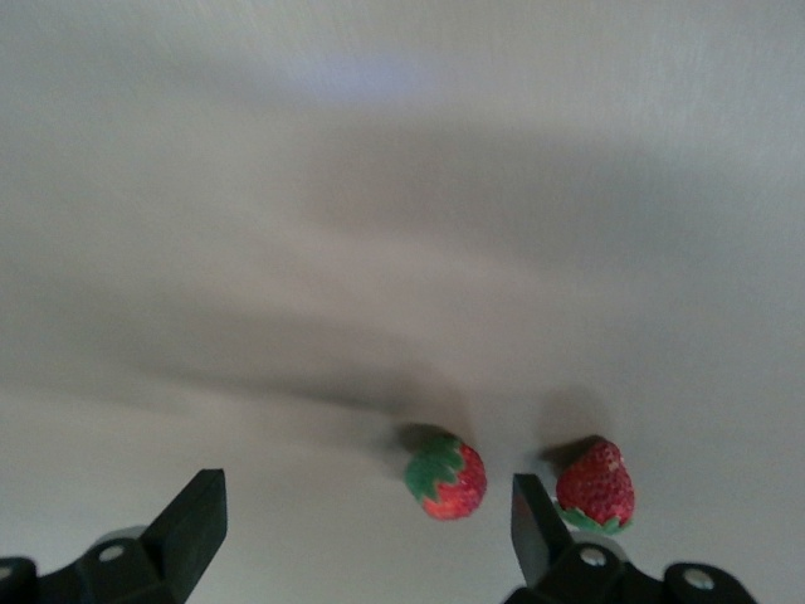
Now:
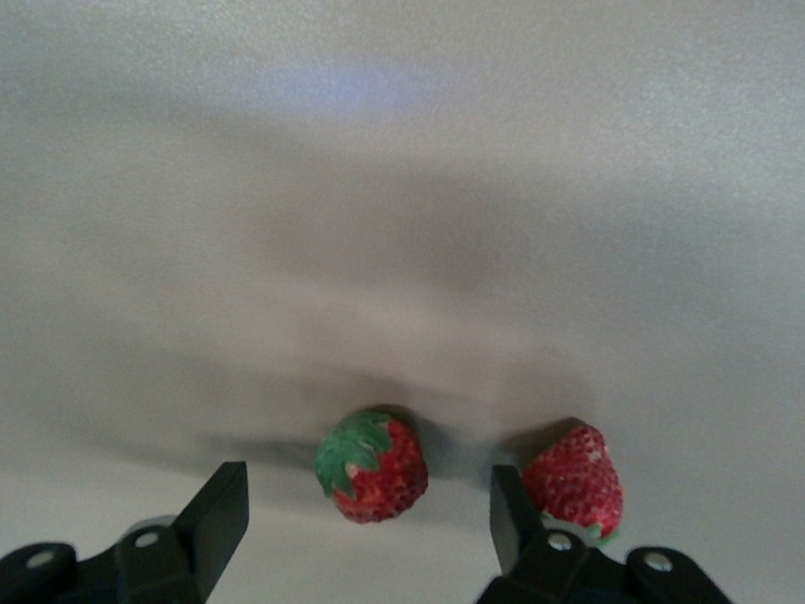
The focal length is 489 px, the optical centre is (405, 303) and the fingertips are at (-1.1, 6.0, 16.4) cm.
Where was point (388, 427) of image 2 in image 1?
[460, 451]
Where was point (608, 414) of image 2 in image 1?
[623, 431]
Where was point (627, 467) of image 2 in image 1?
[638, 470]
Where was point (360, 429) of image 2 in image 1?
[440, 454]
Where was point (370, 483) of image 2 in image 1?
[450, 493]
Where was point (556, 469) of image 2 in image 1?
[584, 477]
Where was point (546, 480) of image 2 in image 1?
[577, 484]
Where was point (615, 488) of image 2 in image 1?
[629, 490]
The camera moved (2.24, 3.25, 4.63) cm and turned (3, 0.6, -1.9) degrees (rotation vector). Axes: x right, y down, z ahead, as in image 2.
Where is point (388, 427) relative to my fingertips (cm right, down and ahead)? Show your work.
Match in image 1: (460, 451)
Lens distortion: small
With the camera's turn undone = (460, 451) rotated by (-3, -0.6, 1.9) degrees = (450, 481)
Shift in x = 450 - 388 = 62 px
Pixels from centre = 450 - 405 = 45 px
Depth = (focal length · move right - pixels from centre · move ahead) / shift = (489 · 2.24 - 45 · 4.63) / 62 = (1095.36 - 208.35) / 62 = 887.01 / 62 = 14.3 cm
Right of the camera = (x - centre x) · depth / focal length = (388 - 405) · 14.3 / 489 = -0.5 cm
Down from the camera = (y - centre y) · depth / focal length = (427 - 303) · 14.3 / 489 = 3.6 cm
From the fingertips = (right, down, depth) - fingertips = (-0.5, 3.6, 14.3) - (-1.1, 6.0, 16.4) = (0.6, -2.4, -2.1) cm
Between the fingers? no
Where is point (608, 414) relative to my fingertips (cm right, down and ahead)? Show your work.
Match in image 1: (623, 431)
Lens distortion: small
With the camera's turn undone = (623, 431) rotated by (-3, -0.6, 1.9) degrees = (615, 465)
Shift in y = 465 - 414 = 51 px
Pixels from centre = 465 - 303 = 162 px
Depth = (focal length · move down - pixels from centre · move ahead) / shift = (489 · 3.25 - 162 · 4.63) / 51 = (1589.25 - 750.06) / 51 = 839.19 / 51 = 16.5 cm
Right of the camera = (x - centre x) · depth / focal length = (608 - 405) · 16.5 / 489 = 6.8 cm
Down from the camera = (y - centre y) · depth / focal length = (414 - 303) · 16.5 / 489 = 3.7 cm
From the fingertips = (right, down, depth) - fingertips = (6.8, 3.7, 16.5) - (-1.1, 6.0, 16.4) = (7.9, -2.3, 0.1) cm
Between the fingers? no
